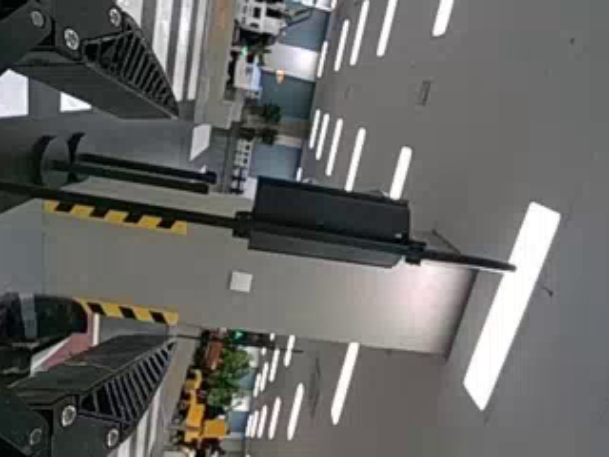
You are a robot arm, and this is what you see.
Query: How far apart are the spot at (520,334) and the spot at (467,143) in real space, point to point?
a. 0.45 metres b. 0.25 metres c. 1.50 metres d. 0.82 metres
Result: c. 1.50 metres
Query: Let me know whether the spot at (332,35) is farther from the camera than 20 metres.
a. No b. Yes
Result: a. No
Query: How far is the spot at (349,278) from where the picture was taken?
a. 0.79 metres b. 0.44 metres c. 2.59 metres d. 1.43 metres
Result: c. 2.59 metres
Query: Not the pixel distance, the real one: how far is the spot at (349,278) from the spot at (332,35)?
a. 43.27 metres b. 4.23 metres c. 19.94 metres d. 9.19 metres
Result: d. 9.19 metres
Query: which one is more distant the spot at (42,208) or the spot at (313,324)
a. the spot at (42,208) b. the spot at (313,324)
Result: b. the spot at (313,324)
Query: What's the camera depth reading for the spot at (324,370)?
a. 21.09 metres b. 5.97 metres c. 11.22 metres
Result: b. 5.97 metres
